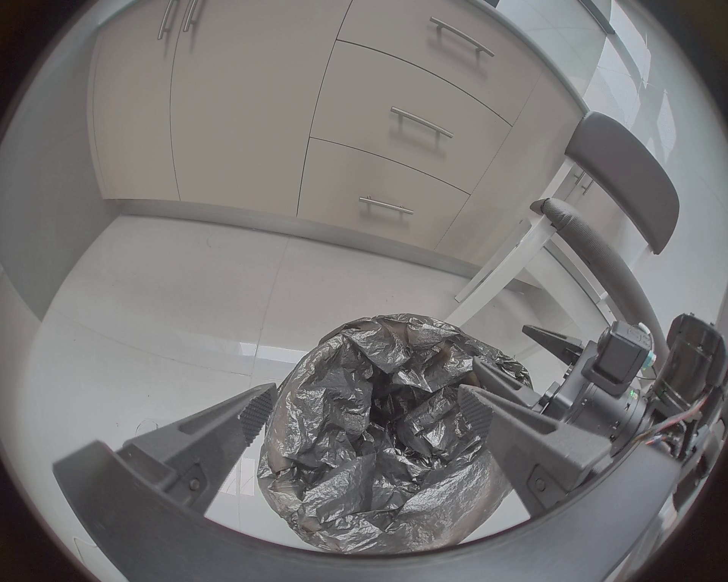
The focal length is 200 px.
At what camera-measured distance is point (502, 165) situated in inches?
16.10

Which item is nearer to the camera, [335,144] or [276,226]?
[335,144]

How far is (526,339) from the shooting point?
28.12 inches

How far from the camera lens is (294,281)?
1.717 ft

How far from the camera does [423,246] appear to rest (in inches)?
25.11

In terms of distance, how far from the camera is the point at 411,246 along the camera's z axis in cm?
69.9

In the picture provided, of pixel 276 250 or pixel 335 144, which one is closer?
pixel 335 144

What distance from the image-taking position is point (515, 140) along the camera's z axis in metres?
0.35

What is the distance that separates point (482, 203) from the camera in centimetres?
50.9

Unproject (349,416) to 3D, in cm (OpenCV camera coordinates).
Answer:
(-1.3, 11.1, 15.4)

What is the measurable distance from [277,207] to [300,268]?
0.609ft

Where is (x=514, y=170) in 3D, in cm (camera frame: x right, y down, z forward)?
(43.1, -34.5, 41.7)

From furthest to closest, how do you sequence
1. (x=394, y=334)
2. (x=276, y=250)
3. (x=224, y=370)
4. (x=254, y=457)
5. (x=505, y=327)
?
1. (x=505, y=327)
2. (x=276, y=250)
3. (x=224, y=370)
4. (x=254, y=457)
5. (x=394, y=334)

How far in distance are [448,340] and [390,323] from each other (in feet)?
0.21

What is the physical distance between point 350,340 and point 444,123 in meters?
0.50

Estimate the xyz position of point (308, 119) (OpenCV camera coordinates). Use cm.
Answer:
(-12.1, -37.3, 33.1)

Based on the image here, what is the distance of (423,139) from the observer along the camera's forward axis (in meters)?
0.38

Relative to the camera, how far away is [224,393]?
0.30 metres

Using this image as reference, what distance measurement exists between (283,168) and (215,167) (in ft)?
0.62

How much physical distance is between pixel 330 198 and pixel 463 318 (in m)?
0.43

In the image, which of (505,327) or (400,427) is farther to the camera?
(505,327)

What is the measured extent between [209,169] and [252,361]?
493 millimetres

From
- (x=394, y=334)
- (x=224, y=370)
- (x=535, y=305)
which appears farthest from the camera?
(x=535, y=305)
